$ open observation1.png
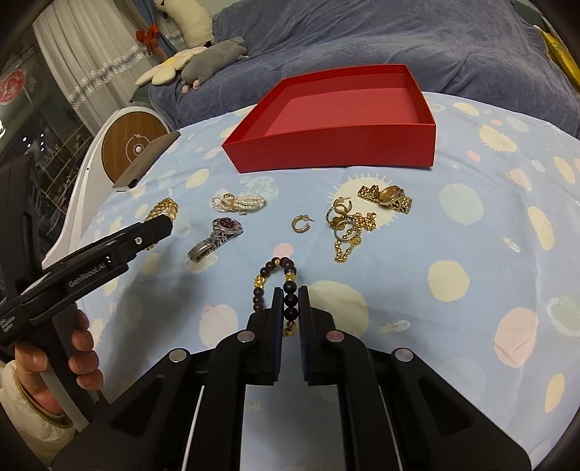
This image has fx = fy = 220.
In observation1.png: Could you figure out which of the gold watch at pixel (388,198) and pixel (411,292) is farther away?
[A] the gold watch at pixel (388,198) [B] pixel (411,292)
A

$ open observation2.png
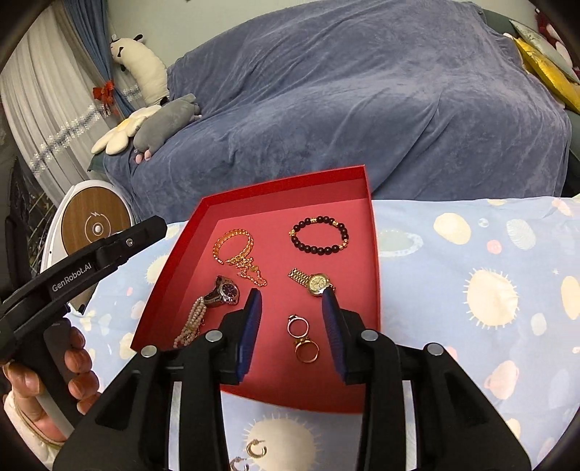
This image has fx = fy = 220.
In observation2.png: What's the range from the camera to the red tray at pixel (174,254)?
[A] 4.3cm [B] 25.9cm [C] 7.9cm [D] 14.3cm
B

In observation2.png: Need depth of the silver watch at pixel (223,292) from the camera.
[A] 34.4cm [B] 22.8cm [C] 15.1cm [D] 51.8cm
B

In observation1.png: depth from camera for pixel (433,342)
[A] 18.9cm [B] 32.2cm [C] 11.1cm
C

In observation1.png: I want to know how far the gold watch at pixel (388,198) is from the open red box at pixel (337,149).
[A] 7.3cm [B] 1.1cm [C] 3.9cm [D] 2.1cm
A

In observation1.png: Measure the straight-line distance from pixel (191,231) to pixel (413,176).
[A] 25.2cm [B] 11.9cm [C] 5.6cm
A

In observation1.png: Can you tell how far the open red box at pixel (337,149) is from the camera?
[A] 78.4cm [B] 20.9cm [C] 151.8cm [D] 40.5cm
B

